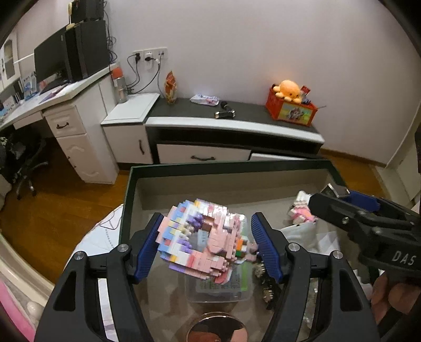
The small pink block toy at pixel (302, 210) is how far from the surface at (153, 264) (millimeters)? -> Best guess: 188 mm.
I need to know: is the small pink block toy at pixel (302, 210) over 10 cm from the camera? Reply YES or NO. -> YES.
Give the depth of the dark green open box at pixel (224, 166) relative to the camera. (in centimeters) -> It's roughly 18 cm from the lens.
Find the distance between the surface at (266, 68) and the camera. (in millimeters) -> Close to 907 mm.
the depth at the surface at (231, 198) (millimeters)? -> Looks like 207 mm.
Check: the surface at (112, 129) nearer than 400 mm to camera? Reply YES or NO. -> NO.
